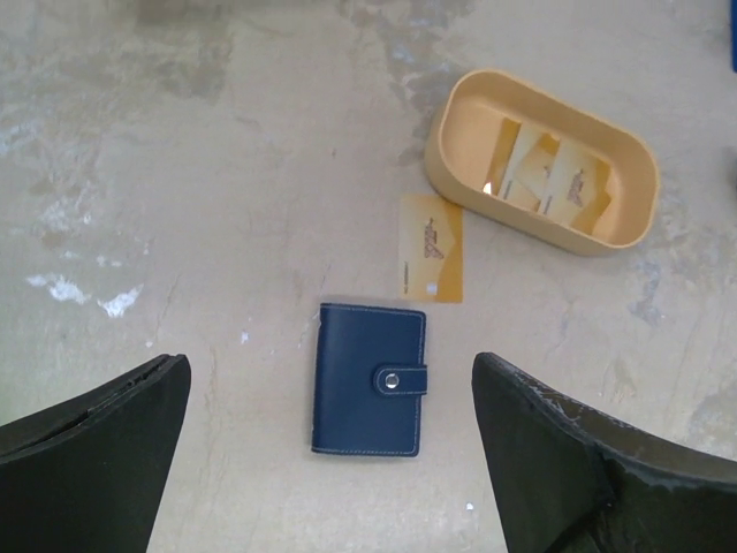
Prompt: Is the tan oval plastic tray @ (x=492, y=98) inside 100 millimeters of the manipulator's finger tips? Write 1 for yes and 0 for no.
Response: 0

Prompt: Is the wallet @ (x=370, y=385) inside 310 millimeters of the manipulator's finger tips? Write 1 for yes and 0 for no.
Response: 1

